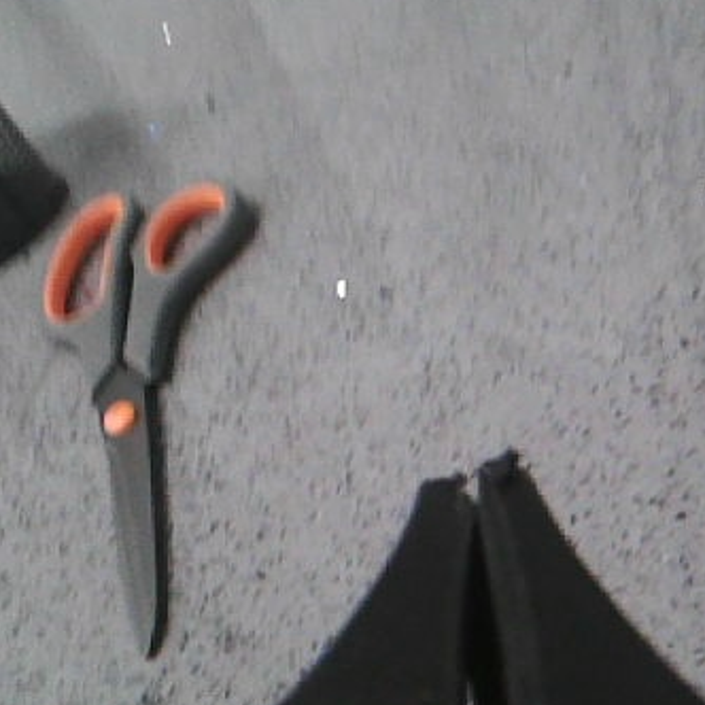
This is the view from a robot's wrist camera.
(1) From fingertips to the scissors, what's the distance, in centimeters?
Solution: around 25.7 centimeters
